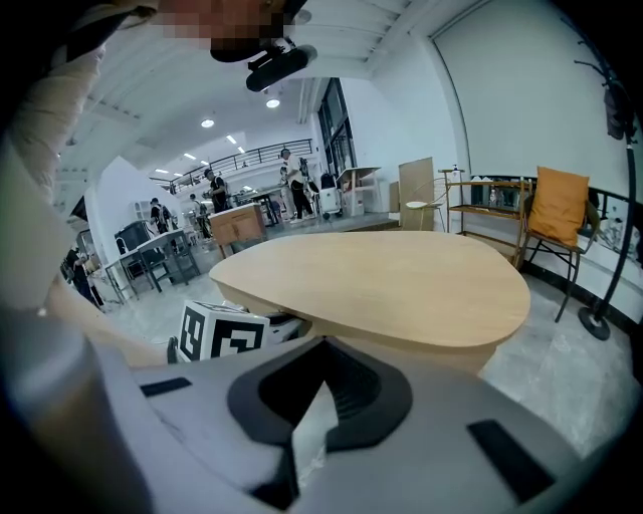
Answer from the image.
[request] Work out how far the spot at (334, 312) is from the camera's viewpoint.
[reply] 0.23 meters
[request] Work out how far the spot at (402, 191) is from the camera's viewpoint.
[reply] 2.00 meters
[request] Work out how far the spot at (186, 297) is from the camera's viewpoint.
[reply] 1.41 meters
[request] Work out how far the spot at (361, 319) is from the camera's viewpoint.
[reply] 0.20 meters
